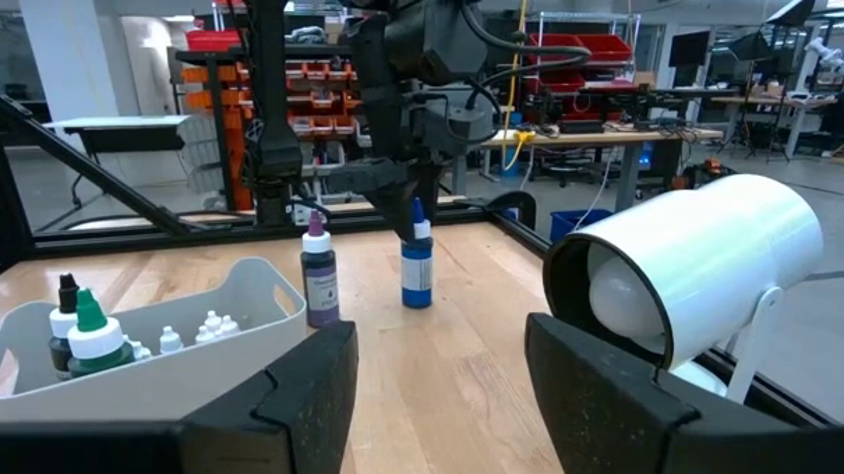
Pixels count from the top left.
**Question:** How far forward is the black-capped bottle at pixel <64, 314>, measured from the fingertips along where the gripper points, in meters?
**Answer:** I'd say 0.152 meters.

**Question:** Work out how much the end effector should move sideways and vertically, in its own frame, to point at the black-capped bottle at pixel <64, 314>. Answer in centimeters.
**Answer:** Move the gripper 22.1 centimeters left and 7.9 centimeters down.

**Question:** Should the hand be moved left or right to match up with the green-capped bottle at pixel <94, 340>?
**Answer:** Easy: left.

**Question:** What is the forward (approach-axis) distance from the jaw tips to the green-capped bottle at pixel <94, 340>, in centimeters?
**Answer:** The green-capped bottle at pixel <94, 340>: 13.6 centimeters.

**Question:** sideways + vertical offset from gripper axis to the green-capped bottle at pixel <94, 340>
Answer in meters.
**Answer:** To center the green-capped bottle at pixel <94, 340> on the tool axis, the gripper moves 0.194 meters left and 0.088 meters down.

